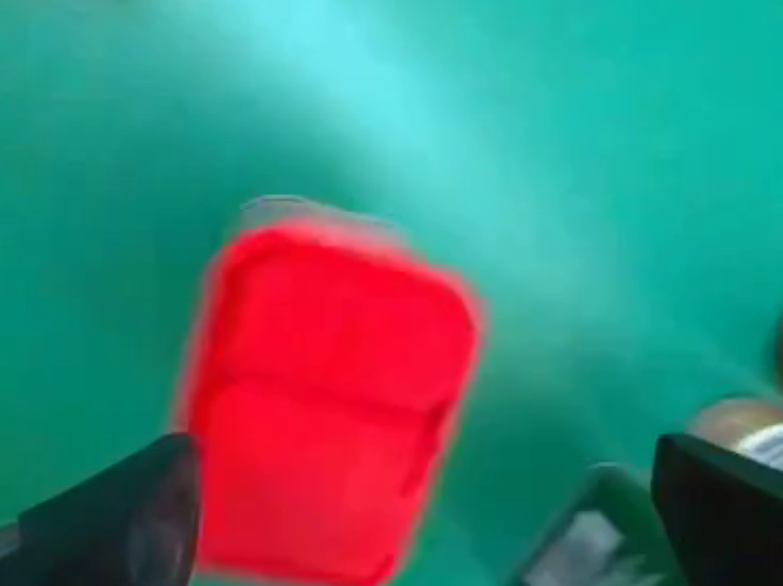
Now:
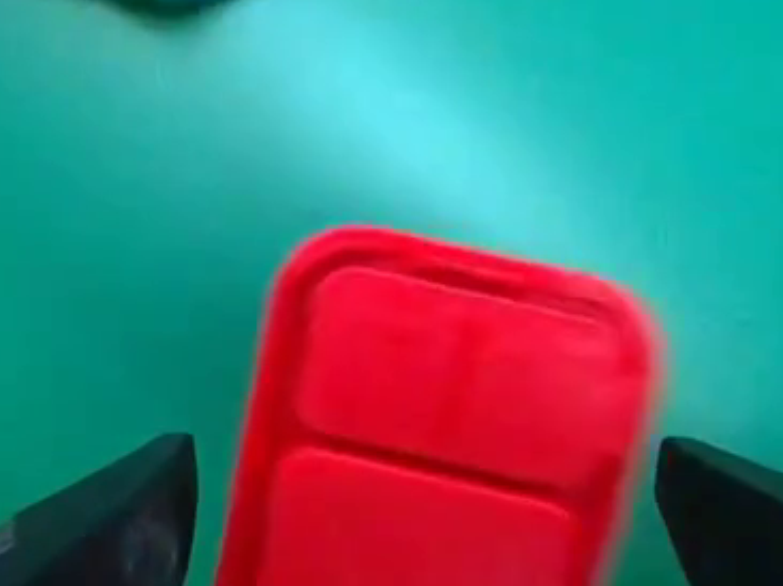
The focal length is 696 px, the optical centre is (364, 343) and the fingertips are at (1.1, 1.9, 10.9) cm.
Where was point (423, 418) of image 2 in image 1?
[321, 364]
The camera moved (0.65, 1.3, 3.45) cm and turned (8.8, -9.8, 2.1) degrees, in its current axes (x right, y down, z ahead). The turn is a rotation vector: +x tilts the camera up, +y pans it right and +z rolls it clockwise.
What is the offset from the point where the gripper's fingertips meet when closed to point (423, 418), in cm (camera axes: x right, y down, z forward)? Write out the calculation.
Match in image 1: (321, 364)
Lens distortion: small
Without the rotation = (321, 364) rotated by (-8.8, 9.8, -2.1) degrees = (444, 472)
Parallax in y = 472 - 418 = 54 px
Pixels from centre = 472 - 343 = 129 px
Depth = (focal length × move down - pixels from centre × move ahead) / parallax = (696 × 1.3 - 129 × 3.45) / 54 = (904.8 - 445.05) / 54 = 459.75 / 54 = 8.5 cm
Right of the camera = (x - centre x) × depth / focal length = (423 - 364) × 8.5 / 696 = 0.7 cm
Down from the camera = (y - centre y) × depth / focal length = (418 - 343) × 8.5 / 696 = 0.9 cm
From the fingertips = (right, down, depth) - fingertips = (0.7, 0.9, 8.5) - (1.1, 1.9, 10.9) = (-0.4, -1.0, -2.4) cm
Is that point where the fingertips would close? maybe
